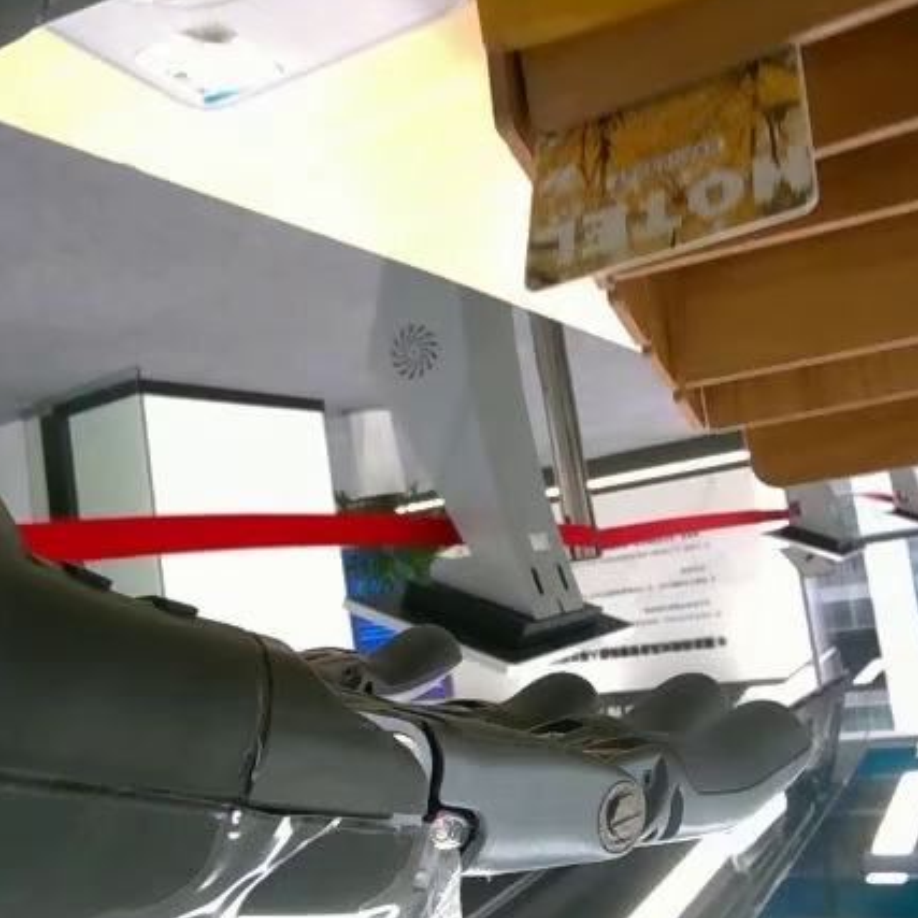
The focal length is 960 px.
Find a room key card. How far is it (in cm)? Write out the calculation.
Location: (669, 166)
Endpoints: (530, 214), (809, 128)
Size in the image = √((809 - 530)² + (214 - 128)²) = 292 px
Real size ≈ 5.5 cm
Depth = focal length × real size / size in the image = 960 × 5.5 / 292 = 18.1 cm
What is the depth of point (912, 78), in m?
0.194
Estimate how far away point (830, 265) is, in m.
0.262
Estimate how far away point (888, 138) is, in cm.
21.6
